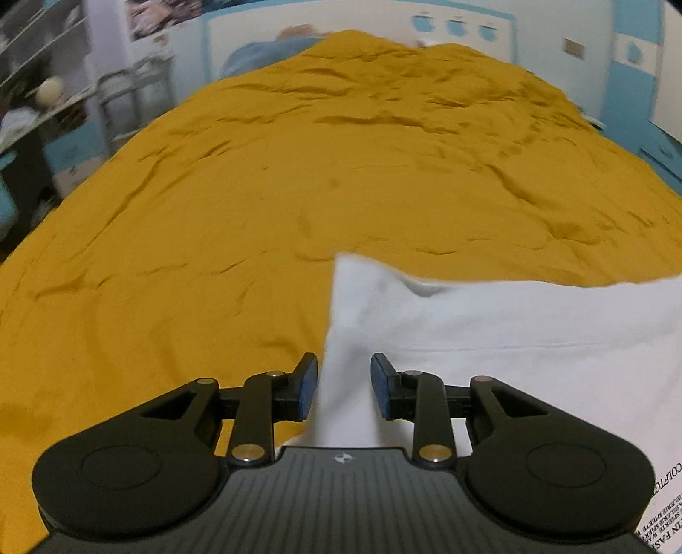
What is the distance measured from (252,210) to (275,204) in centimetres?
2.7

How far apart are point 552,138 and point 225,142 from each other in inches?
29.08

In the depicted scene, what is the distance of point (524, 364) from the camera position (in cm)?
17.0

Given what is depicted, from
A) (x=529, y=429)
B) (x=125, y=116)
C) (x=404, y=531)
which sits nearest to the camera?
(x=404, y=531)

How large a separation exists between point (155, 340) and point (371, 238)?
0.212 m

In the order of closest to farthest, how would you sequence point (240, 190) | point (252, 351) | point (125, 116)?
1. point (252, 351)
2. point (240, 190)
3. point (125, 116)

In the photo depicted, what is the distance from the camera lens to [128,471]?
46 millimetres

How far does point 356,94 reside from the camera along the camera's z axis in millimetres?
813

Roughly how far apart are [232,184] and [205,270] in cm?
18.7

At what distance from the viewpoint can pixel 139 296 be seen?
0.243 meters

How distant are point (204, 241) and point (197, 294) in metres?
0.082

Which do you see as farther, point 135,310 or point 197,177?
point 197,177

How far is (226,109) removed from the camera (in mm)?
662

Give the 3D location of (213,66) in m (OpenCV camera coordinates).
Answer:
(-0.658, -1.142, 1.246)

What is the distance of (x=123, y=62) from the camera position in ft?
3.626

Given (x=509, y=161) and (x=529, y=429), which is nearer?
(x=529, y=429)

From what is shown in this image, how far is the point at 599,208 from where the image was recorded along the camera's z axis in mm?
333

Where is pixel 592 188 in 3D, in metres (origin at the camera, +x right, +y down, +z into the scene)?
(0.415, -0.162, 0.377)

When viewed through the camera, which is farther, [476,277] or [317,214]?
[317,214]

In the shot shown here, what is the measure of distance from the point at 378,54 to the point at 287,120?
0.577m

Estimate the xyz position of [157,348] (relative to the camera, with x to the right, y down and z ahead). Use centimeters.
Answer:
(-13.7, 4.6, 20.4)

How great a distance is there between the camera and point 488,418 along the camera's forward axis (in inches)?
2.83

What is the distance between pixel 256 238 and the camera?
11.89 inches
